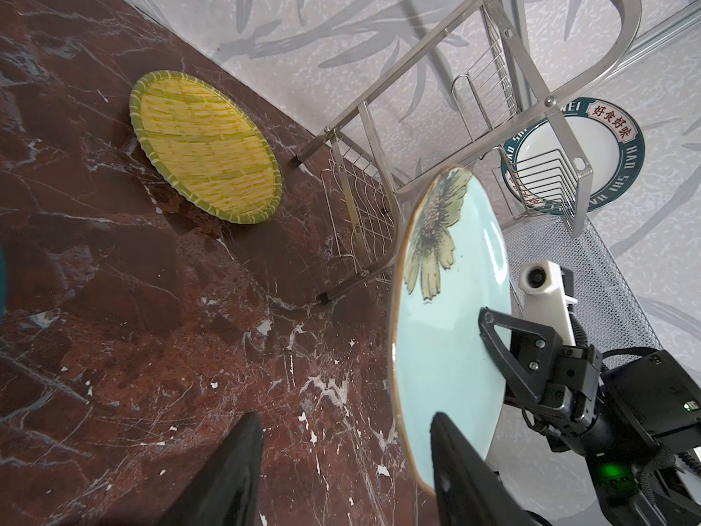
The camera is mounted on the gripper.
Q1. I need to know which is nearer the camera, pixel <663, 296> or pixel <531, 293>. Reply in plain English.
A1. Pixel <531, 293> is in front.

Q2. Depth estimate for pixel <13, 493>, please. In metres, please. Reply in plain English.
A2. I'd estimate 0.156 m.

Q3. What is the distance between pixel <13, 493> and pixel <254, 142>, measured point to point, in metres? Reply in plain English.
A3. Around 0.368 m.

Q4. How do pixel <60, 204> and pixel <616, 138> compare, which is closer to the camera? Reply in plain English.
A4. Pixel <60, 204> is the nearer one.

